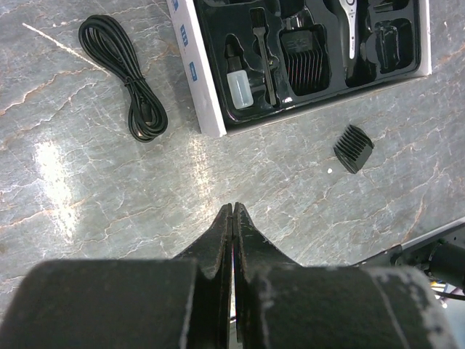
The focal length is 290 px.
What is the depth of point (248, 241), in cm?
9.9
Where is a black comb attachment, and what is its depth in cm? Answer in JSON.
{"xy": [354, 147], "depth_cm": 36.9}
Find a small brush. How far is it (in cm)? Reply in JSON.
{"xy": [257, 14], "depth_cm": 24.2}
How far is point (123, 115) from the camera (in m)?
0.26
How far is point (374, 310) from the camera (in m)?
0.03
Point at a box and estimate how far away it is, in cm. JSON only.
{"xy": [184, 18], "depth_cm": 22.4}
